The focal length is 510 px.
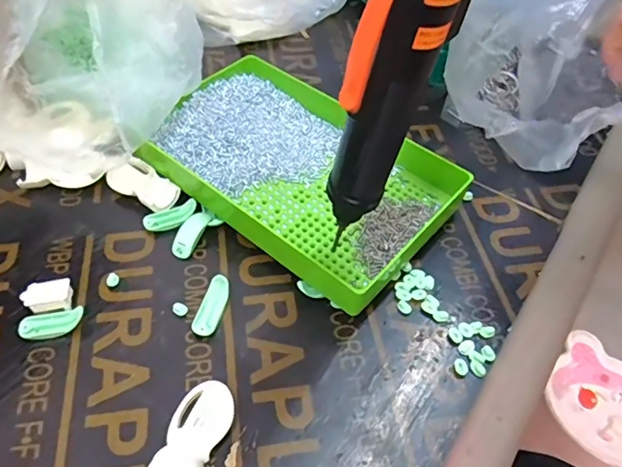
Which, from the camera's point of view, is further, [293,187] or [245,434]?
[293,187]

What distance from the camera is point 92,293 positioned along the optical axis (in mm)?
355

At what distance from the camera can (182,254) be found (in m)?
0.38

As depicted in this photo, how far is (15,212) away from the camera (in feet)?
1.32

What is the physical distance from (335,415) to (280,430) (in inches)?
1.36

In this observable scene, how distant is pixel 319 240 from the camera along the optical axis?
1.248 feet

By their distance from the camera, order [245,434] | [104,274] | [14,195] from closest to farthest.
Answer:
1. [245,434]
2. [104,274]
3. [14,195]

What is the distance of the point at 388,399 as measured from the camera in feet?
1.04

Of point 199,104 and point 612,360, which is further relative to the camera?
point 612,360

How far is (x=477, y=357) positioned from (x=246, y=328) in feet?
0.51

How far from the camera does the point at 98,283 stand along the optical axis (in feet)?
1.19

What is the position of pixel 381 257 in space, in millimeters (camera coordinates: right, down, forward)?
(51, 17, 366)

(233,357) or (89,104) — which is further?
(89,104)

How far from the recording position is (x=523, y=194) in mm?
431

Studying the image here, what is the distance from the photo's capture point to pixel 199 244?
15.29 inches

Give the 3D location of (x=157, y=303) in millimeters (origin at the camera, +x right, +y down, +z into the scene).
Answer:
(-106, 49, 354)

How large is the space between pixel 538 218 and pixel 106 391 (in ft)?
1.14

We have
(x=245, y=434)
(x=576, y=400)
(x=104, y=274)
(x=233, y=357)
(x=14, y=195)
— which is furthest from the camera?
(x=576, y=400)

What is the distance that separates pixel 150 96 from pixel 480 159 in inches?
11.33

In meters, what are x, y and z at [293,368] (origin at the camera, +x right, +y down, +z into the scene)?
(-0.012, 0.087, 0.329)

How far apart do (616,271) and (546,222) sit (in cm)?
134.5

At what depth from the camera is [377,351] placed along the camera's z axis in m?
0.34

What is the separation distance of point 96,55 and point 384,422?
0.33 metres
